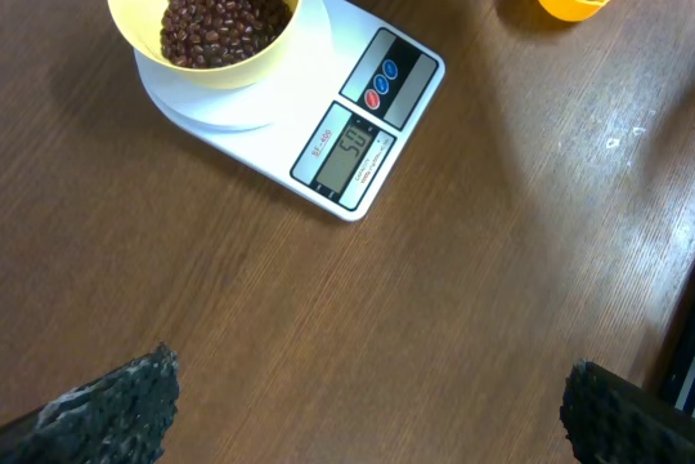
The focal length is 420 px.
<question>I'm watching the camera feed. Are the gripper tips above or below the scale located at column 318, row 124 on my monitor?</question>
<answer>below</answer>
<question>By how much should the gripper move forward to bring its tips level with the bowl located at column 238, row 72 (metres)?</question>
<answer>0.208m</answer>
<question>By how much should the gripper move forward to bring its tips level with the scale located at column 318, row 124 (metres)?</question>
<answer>0.244m</answer>
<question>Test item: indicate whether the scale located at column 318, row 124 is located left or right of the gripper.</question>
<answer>left</answer>
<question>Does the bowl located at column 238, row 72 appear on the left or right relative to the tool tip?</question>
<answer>left</answer>
